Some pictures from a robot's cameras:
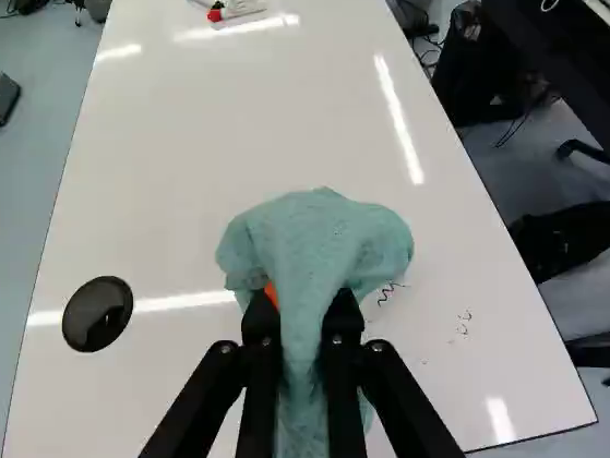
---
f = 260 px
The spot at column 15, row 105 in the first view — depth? roughly 66.9 inches
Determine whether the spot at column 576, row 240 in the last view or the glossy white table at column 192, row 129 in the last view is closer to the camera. the glossy white table at column 192, row 129 in the last view
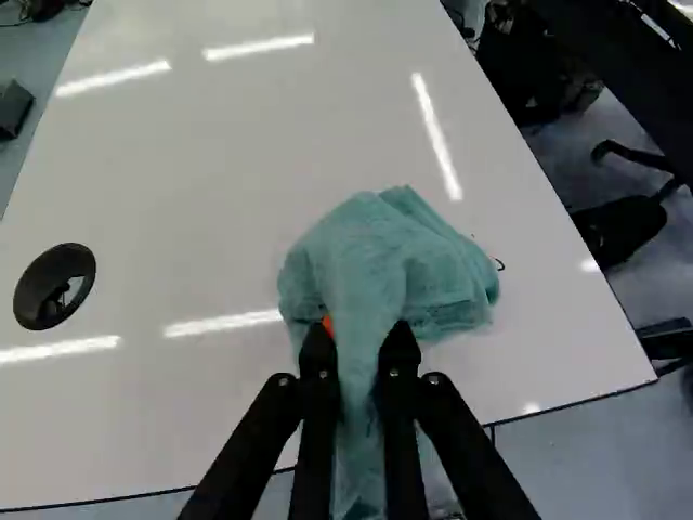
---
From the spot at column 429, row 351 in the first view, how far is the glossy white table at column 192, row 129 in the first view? roughly 17.3 inches
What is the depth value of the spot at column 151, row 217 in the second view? roughly 10.3 inches
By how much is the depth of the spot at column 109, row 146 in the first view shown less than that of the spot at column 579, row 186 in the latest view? 29.7 inches
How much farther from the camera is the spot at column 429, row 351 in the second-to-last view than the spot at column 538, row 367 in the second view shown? 2.6 inches
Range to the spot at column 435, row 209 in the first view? roughly 13.1 inches
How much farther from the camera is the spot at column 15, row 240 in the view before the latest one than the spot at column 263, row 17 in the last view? 34.1 inches
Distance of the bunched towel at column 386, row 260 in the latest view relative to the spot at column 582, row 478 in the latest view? roughly 45.2 inches
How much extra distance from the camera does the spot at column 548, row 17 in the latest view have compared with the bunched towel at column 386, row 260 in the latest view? roughly 19.2 inches
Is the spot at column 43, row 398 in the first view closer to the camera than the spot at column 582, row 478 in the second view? yes
